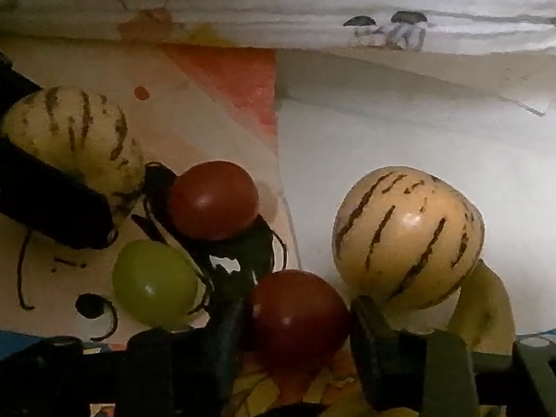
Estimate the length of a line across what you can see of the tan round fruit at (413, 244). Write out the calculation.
True size ≈ 4.8 cm
Endpoints: (341, 206), (468, 273)
Apparent size = √((468 - 341)² + (273 - 206)²) = 144 px
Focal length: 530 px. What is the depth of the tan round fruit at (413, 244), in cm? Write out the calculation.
Distance from the camera = focal length × true size / apparent size = 530 × 4.8 / 144 = 17.7 cm
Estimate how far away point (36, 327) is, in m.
0.15
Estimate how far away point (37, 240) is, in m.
0.17
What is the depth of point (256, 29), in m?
0.21
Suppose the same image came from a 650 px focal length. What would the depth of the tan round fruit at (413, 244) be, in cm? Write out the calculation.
Distance from the camera = focal length × true size / apparent size = 650 × 4.8 / 144 = 21.7 cm
